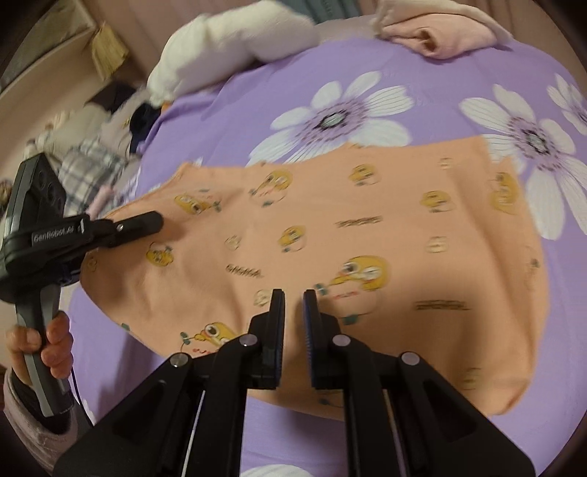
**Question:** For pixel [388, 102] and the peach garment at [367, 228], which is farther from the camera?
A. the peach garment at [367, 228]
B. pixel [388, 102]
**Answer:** B.

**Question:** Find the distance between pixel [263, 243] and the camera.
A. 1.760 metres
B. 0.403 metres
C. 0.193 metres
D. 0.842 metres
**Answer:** C.

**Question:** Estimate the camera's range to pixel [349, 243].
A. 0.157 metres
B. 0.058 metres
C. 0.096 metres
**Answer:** A.

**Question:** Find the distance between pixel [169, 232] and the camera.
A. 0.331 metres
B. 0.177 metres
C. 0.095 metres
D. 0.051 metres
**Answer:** B.

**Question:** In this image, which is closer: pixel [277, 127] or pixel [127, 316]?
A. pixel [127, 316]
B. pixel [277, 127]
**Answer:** A.

